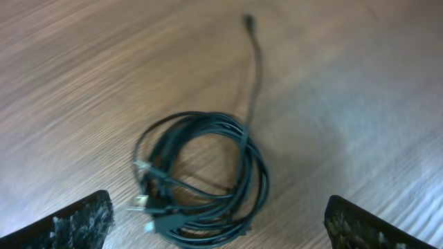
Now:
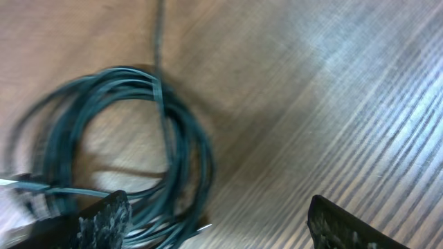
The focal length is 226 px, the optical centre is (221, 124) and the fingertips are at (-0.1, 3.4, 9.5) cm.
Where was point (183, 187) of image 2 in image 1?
[243, 202]
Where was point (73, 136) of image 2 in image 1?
[178, 147]
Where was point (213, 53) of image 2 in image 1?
[277, 120]
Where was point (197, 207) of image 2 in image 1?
[252, 216]
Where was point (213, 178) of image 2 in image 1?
[265, 201]
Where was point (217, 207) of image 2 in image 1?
[256, 222]
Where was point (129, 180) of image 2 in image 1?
[204, 186]
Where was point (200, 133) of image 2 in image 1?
[261, 168]
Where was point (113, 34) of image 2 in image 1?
[216, 89]
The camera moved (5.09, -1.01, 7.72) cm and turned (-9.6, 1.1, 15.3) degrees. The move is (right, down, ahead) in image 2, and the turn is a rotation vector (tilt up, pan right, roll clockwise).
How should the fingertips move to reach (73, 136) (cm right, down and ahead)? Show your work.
In image 1: (178, 147)
Lens distortion: small
Without the rotation = (178, 147) rotated by (9.6, -1.1, -15.3) degrees = (176, 121)
Disparity in x = 176 - 73 = 103 px
Pixels from centre = 176 - 221 = -45 px
Depth = (focal length × move right - pixels from centre × move ahead) / disparity = (226 × 5.09 - (-45) × 7.72) / 103 = (1150.34 - (-347.4)) / 103 = 1497.74 / 103 = 14.5 cm
Right of the camera ≈ -9.7 cm
Down from the camera ≈ 0.8 cm
Offset = (right, down, depth) - fingertips = (-9.7, 0.8, 14.5) - (-0.1, 3.4, 9.5) = (-9.6, -2.6, 5.0) cm
Between the fingers? no
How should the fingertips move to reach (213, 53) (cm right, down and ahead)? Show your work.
In image 1: (277, 120)
Lens distortion: small
Without the rotation = (277, 120) rotated by (9.6, -1.1, -15.3) degrees = (265, 68)
Disparity in x = 265 - 213 = 52 px
Pixels from centre = 265 - 221 = 44 px
Depth = (focal length × move right - pixels from centre × move ahead) / disparity = (226 × 5.09 - 44 × 7.72) / 52 = (1150.34 - 339.68) / 52 = 810.66 / 52 = 15.6 cm
Right of the camera = (x - centre x) × depth / focal length = (213 - 221) × 15.6 / 226 = -0.6 cm
Down from the camera = (y - centre y) × depth / focal length = (53 - 124) × 15.6 / 226 = -4.9 cm
Offset = (right, down, depth) - fingertips = (-0.6, -4.9, 15.6) - (-0.1, 3.4, 9.5) = (-0.5, -8.3, 6.1) cm
Between the fingers? no
